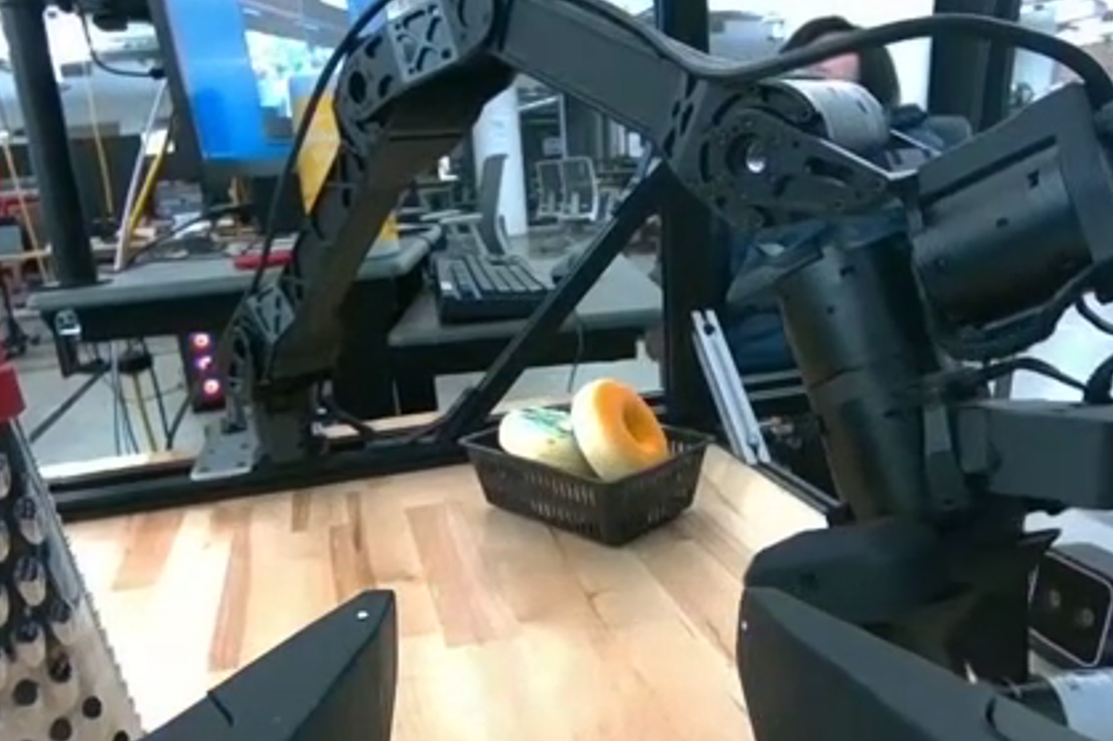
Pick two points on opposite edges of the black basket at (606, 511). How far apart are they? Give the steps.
True size ≈ 15.5 cm
Edges: (482, 488), (697, 485)
Size in the image = √((697 − 482)² + (488 − 485)²) = 215 px
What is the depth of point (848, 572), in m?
0.298
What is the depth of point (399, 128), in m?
0.502
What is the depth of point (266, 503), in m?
0.703
